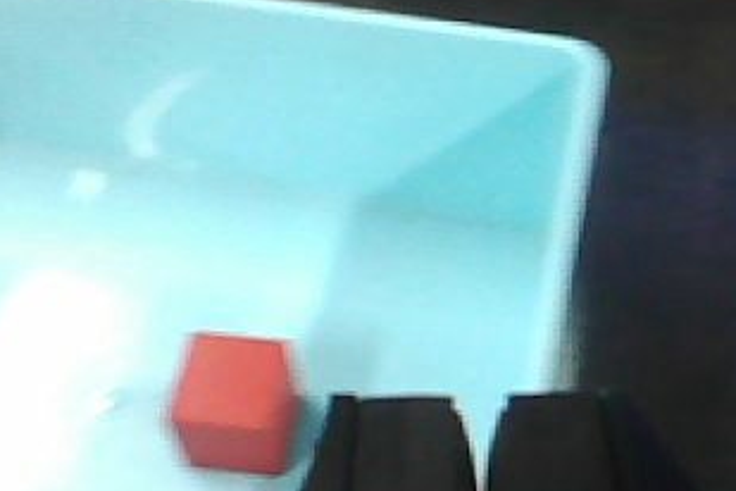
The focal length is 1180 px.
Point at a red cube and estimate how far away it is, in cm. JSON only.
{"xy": [234, 401], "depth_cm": 37.9}
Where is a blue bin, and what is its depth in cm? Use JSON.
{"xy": [341, 182], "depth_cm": 47.7}
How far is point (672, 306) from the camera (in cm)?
45.8
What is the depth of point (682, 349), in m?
0.445
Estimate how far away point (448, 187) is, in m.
0.467
